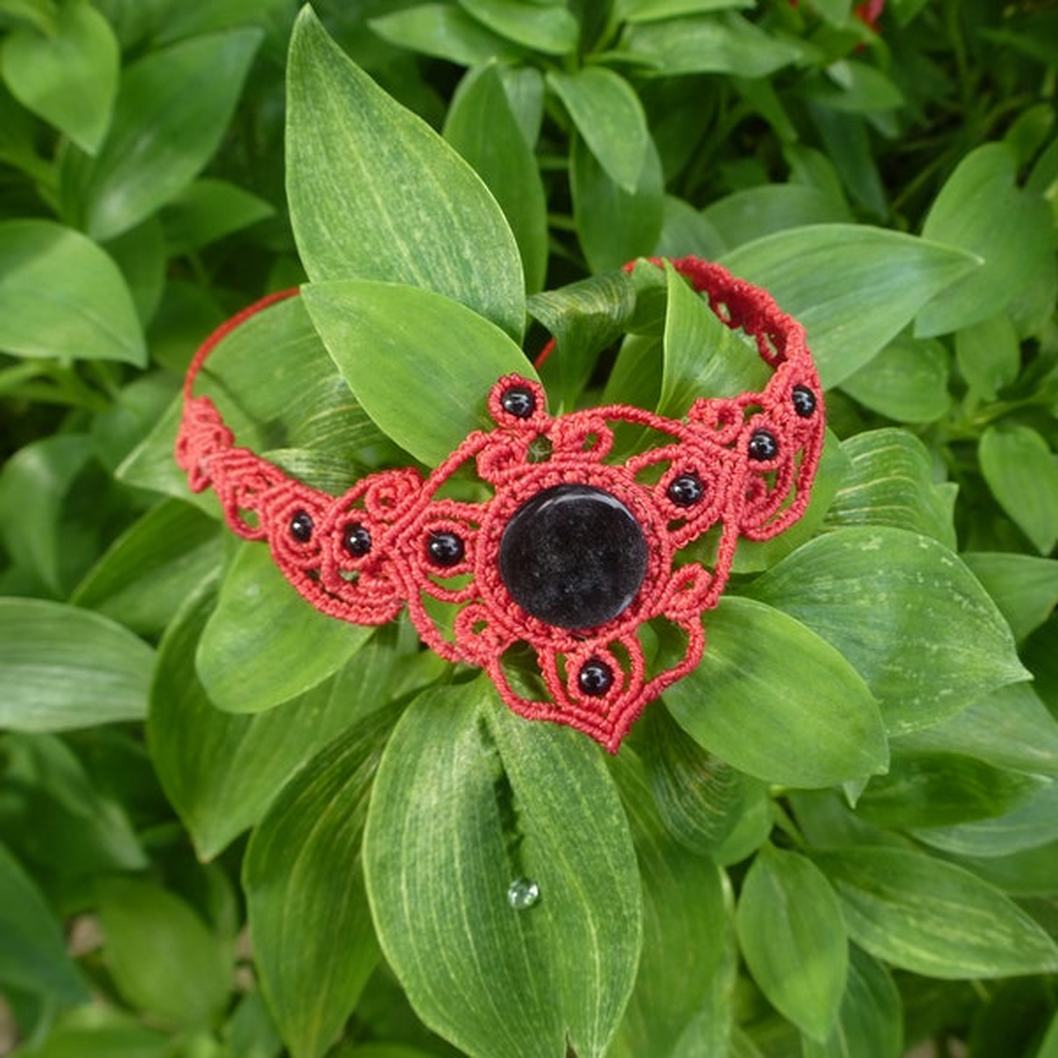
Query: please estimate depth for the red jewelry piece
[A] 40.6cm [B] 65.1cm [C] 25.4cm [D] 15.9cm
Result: C
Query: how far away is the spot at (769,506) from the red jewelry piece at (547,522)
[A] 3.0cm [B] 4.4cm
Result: B
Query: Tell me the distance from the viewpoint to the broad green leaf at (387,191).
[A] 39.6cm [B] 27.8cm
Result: B
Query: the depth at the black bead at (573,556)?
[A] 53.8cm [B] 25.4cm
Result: B
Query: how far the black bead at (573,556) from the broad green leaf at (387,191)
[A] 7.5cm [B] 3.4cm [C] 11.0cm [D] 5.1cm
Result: A
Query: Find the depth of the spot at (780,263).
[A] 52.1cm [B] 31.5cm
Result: B
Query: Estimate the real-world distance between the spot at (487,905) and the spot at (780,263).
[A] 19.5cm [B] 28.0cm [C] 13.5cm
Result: C
